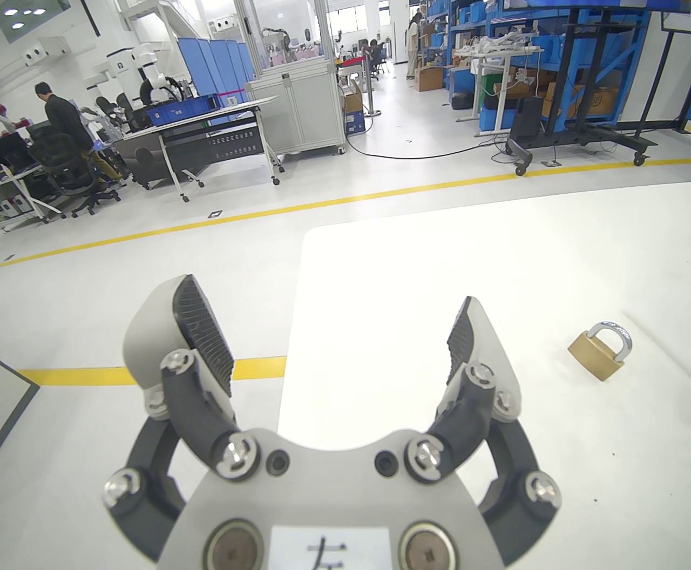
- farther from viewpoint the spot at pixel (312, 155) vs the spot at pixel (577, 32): The spot at pixel (312, 155).
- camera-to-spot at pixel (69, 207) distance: 11.9 feet.
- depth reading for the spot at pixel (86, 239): 8.7 feet.
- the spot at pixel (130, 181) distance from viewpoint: 12.9 feet.
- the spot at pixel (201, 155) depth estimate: 9.0 feet.
